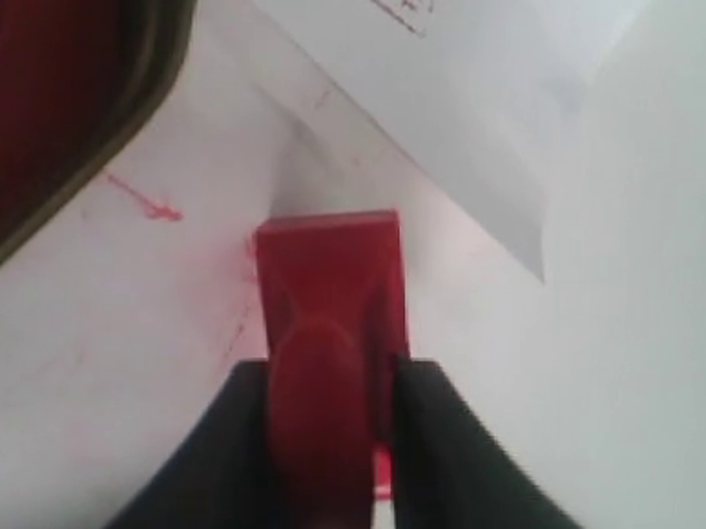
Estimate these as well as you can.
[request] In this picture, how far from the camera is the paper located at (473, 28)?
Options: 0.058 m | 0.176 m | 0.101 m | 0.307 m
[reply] 0.176 m
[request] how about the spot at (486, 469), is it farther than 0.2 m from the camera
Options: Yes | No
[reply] No
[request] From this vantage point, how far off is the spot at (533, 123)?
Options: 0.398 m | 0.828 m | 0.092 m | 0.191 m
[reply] 0.191 m
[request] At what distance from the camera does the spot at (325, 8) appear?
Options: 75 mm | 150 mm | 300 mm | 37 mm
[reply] 150 mm
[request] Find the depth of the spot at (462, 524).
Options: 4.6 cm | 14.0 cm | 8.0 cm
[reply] 8.0 cm
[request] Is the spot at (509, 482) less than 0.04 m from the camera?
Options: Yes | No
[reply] No
